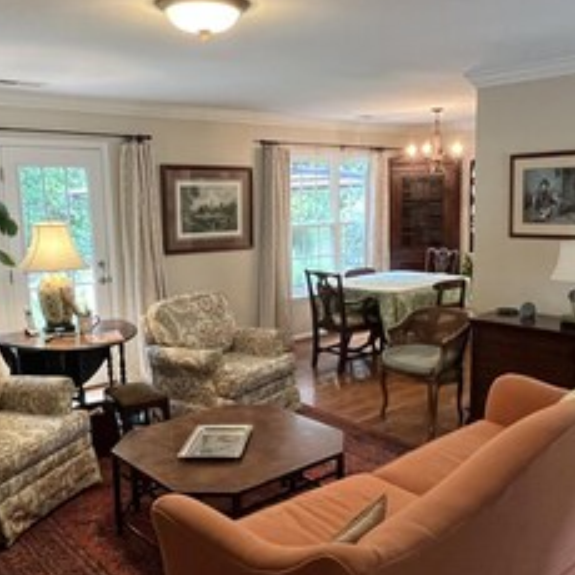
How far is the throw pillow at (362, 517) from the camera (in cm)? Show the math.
Edges: (335, 542), (386, 495)
Actual span ≈ 19.0 cm
Apparent span = √((386 − 335)² + (542 − 495)²) = 69 px
Focal length ≈ 660 px
Distance from the camera = focal length × actual span ÷ apparent span = 660 × 19.0 ÷ 69 = 181.7 cm
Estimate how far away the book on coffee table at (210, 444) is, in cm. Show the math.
Edges: (183, 443), (249, 442)
Actual span ≈ 29.9 cm
Apparent span = √((249 − 183)² + (443 − 442)²) = 66 px
Distance from the camera = focal length × actual span ÷ apparent span = 660 × 29.9 ÷ 66 = 299.0 cm
